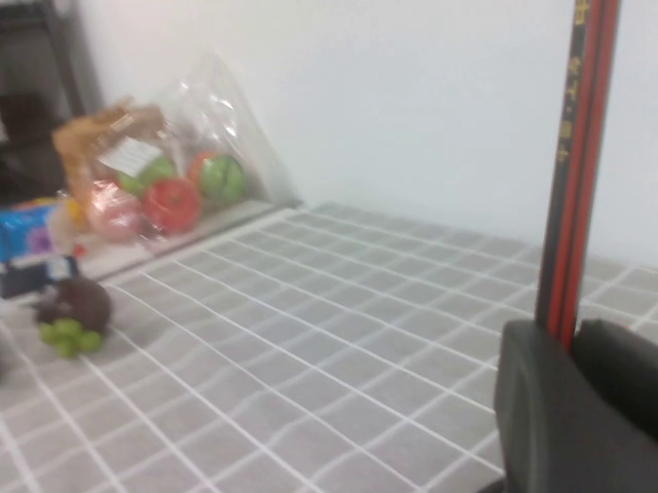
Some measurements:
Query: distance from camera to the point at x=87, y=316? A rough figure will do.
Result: 45 centimetres.
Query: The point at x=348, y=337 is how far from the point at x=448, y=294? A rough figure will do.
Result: 9 centimetres.
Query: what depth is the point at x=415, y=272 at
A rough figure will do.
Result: 49 centimetres.
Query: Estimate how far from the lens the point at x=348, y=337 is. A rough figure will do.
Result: 41 centimetres.
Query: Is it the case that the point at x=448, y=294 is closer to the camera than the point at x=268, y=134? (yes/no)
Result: Yes.
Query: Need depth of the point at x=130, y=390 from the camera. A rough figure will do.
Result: 39 centimetres.
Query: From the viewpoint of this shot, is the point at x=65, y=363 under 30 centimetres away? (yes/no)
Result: No.
